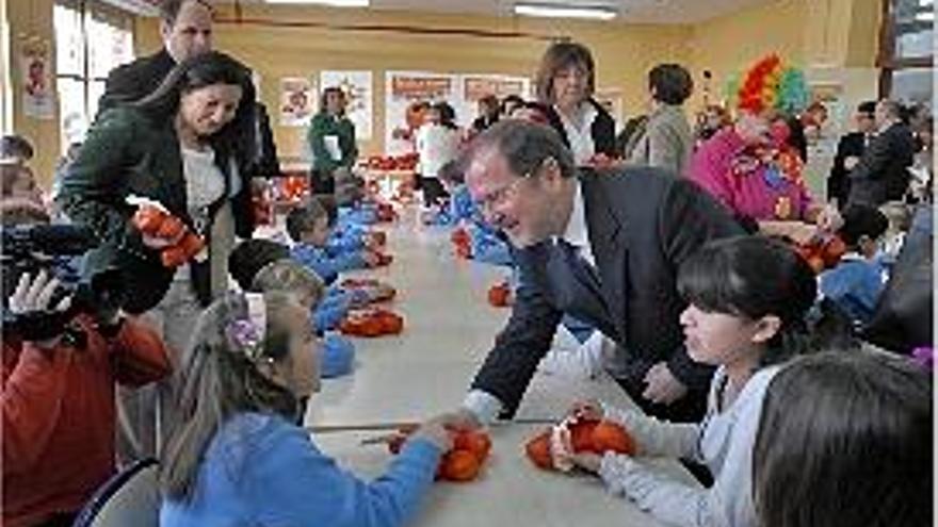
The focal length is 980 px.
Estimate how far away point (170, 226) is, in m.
2.113
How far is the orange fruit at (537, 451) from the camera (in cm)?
157.8
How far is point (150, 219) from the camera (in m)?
2.088
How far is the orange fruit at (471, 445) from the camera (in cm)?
160.0
